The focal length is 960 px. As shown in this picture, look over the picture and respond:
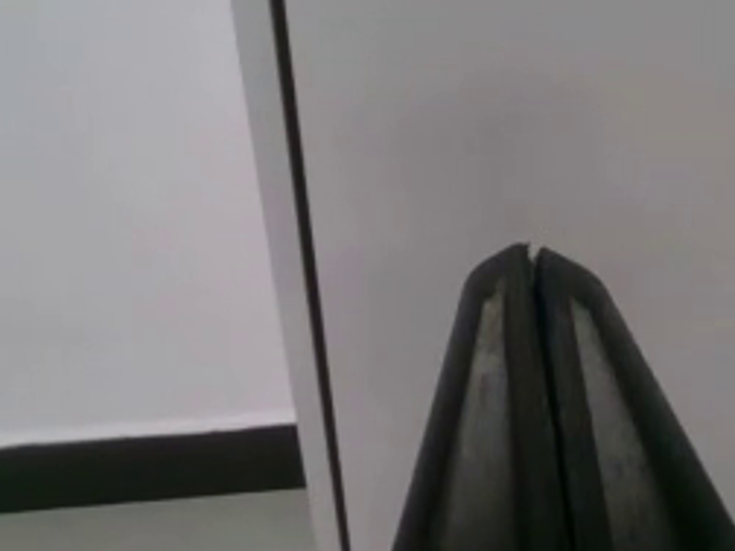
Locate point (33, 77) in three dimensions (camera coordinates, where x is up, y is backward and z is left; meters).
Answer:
(0.096, -0.490, 0.162)

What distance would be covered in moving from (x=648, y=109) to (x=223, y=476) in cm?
50.8

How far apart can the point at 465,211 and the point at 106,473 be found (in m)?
0.497

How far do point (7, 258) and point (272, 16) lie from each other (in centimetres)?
41.0

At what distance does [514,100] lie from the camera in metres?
0.213

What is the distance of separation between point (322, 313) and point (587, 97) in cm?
8.1

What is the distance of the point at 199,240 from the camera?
1.816ft

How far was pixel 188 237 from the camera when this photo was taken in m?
0.552

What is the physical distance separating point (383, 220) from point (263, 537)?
47.1cm

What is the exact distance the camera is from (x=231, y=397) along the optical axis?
0.633 meters

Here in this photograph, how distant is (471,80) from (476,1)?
1.8cm

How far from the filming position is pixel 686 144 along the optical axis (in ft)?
0.740

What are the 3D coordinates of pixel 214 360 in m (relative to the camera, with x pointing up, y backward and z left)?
(-0.054, -0.610, 0.095)

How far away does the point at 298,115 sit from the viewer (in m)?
0.206

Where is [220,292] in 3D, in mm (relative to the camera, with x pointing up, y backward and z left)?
(-11, -579, 86)

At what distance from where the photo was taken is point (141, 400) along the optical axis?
0.629m

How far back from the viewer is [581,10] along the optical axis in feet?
0.663

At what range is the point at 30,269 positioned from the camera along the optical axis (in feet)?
1.848
